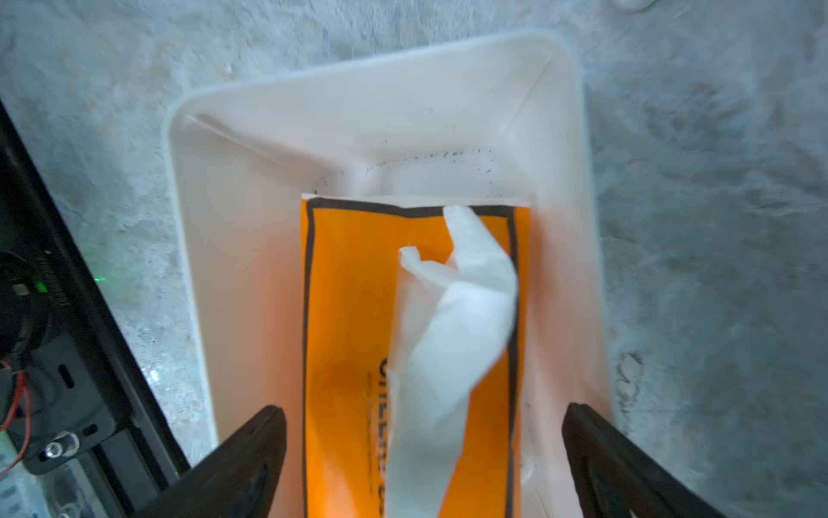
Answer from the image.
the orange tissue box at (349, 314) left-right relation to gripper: left
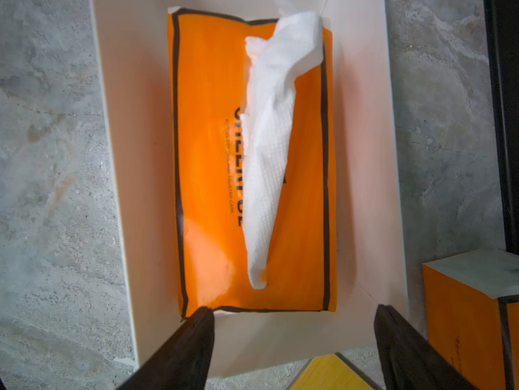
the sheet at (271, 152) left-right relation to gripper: left
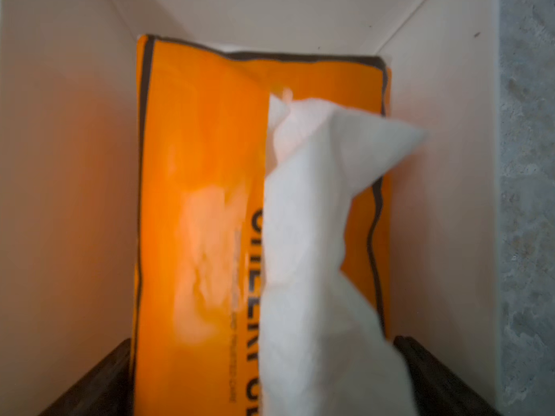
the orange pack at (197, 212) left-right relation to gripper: left
